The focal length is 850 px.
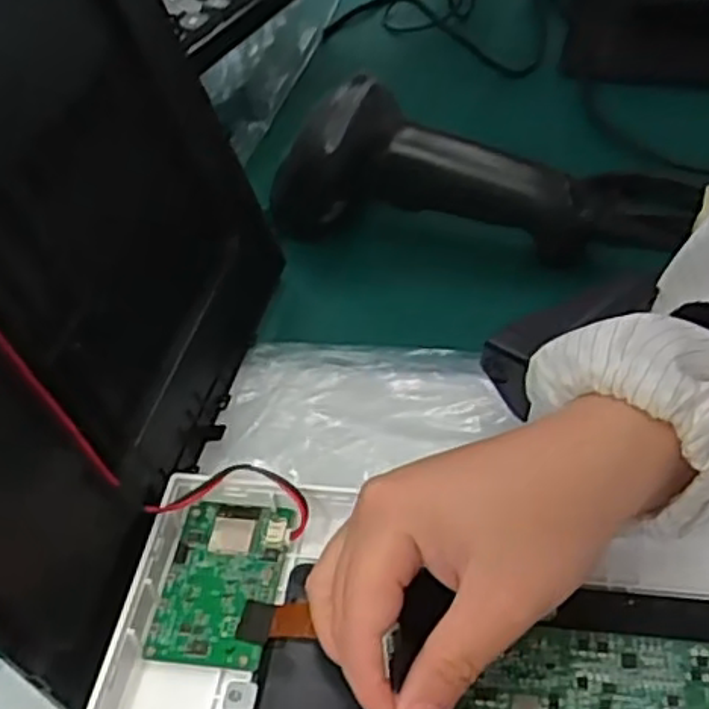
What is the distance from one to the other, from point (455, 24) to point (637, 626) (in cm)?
50.7

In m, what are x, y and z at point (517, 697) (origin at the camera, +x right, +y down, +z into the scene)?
(0.050, 0.106, 0.256)

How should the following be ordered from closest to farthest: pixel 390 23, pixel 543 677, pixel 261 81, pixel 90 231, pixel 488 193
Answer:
pixel 543 677, pixel 90 231, pixel 488 193, pixel 261 81, pixel 390 23

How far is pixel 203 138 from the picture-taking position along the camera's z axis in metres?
0.380

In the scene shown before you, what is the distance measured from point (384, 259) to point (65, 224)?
0.206 metres

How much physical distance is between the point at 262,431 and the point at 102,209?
0.107 meters

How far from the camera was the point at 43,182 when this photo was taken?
0.283 m

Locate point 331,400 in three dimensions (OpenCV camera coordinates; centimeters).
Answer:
(-1.0, 2.0, 36.1)

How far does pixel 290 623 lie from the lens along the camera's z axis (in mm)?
285

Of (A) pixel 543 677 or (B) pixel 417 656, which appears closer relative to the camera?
(B) pixel 417 656

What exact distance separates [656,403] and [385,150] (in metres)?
0.236

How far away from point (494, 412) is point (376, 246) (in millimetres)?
148

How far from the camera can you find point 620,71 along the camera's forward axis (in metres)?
0.592

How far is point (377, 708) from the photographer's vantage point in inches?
9.22

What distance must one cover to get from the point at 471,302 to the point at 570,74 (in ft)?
0.762

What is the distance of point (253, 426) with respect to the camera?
0.355 metres

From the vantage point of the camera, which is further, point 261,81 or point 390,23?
point 390,23

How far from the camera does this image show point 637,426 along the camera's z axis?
0.817 ft

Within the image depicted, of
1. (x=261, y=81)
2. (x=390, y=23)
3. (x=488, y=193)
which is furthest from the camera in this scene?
(x=390, y=23)

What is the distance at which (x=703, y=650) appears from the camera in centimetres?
26.4

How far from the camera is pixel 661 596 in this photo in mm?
283

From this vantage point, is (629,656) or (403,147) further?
(403,147)

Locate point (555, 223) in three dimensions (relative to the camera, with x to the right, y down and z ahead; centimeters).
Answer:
(10.2, -6.6, 43.3)
